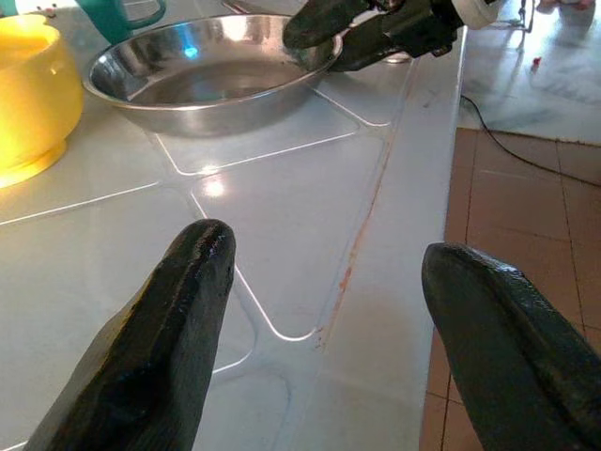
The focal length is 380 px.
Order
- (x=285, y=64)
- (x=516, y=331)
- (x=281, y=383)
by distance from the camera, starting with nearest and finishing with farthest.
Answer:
(x=516, y=331) → (x=281, y=383) → (x=285, y=64)

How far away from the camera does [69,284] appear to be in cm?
15.9

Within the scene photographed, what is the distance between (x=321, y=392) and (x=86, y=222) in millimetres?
143

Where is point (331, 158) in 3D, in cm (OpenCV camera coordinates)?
(1.6, -3.5, 21.1)

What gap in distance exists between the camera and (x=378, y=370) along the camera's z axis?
12.1 centimetres

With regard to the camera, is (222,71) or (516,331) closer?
(516,331)

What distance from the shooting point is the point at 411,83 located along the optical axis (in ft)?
0.891

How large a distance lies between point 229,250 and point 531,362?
6.9cm

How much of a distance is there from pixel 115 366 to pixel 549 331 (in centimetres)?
6.9

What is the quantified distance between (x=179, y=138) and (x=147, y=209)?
66 mm

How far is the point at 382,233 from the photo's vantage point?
16.5cm

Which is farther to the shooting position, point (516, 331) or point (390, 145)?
point (390, 145)

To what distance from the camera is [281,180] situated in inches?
7.87

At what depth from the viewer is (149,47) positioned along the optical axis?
0.295m

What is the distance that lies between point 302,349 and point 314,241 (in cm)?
5.1

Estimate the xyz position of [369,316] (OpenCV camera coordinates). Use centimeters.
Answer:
(2.4, 3.3, 13.6)

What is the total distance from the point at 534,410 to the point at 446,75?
0.265m

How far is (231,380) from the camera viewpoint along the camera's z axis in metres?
0.122

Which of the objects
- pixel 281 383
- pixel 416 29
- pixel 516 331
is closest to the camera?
pixel 516 331

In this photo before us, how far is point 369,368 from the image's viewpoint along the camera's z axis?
0.399 ft

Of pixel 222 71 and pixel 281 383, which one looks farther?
pixel 222 71

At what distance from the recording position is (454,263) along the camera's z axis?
0.086 m

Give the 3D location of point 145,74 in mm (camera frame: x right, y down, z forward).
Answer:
(-120, -113, 292)
